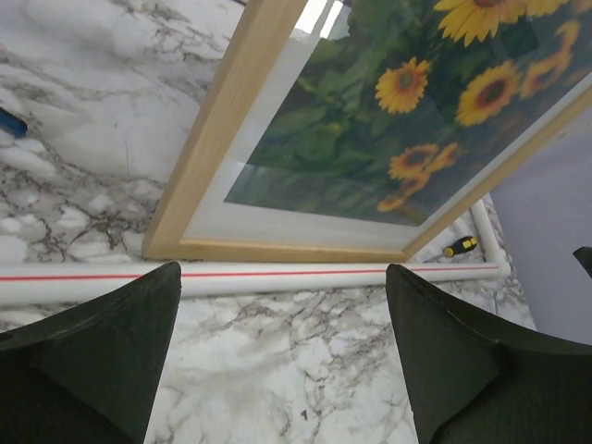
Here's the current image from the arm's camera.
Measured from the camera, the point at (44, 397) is 70 mm away.
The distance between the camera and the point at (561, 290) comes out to 694 mm.
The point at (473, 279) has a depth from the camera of 607 mm.
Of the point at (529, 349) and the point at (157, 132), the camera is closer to the point at (529, 349).
